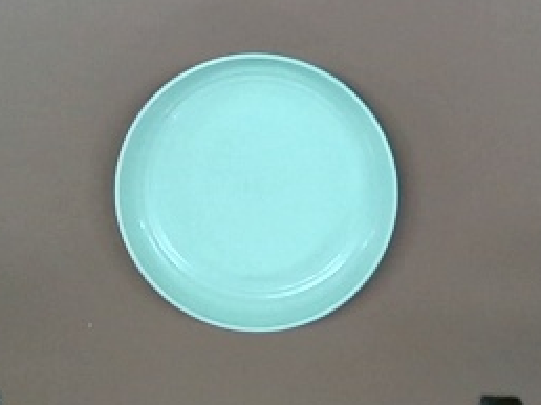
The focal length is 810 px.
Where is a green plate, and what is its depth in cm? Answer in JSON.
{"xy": [256, 192], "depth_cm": 59.1}
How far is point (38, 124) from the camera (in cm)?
59.5
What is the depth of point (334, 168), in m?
0.586
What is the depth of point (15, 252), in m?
0.608
